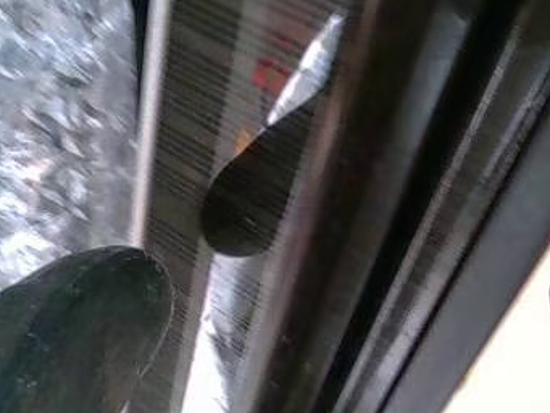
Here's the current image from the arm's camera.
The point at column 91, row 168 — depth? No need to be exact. Roughly 11 cm.
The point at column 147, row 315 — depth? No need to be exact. Roughly 10 cm.
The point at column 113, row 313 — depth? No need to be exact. Roughly 8 cm.
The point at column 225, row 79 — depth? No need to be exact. Roughly 10 cm.
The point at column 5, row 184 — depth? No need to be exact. Roughly 11 cm.
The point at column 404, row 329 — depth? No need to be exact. Roughly 13 cm.
